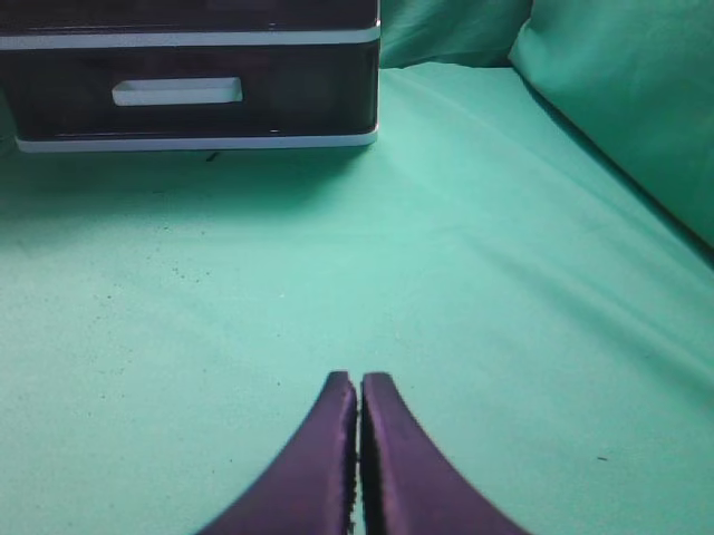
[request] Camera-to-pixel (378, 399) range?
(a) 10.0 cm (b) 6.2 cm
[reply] a
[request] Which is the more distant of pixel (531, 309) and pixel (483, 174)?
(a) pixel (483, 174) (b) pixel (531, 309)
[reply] a
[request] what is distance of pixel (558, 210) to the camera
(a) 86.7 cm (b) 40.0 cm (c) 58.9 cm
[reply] b
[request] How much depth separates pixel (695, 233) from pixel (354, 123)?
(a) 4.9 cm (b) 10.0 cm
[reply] b
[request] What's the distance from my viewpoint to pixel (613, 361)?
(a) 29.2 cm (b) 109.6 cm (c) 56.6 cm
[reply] a
